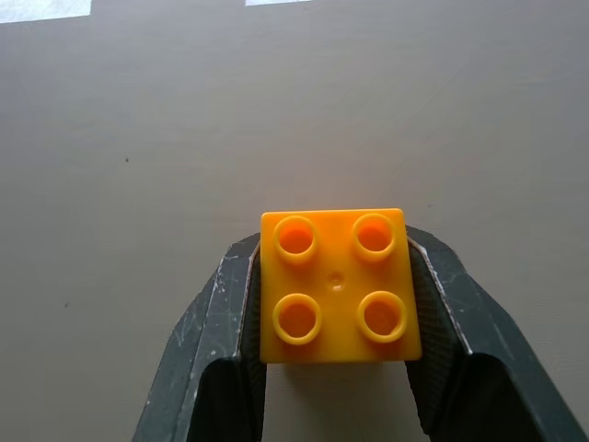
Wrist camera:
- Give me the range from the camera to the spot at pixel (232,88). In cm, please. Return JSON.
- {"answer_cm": 14.7}
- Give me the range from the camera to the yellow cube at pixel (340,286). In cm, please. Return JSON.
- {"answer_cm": 8.0}
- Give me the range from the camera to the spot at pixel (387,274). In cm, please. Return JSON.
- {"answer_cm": 8.0}
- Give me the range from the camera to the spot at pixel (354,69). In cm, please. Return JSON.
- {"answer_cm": 14.7}
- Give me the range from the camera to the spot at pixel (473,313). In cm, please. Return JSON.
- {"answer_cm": 6.4}
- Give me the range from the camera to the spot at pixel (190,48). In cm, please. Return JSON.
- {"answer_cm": 16.1}
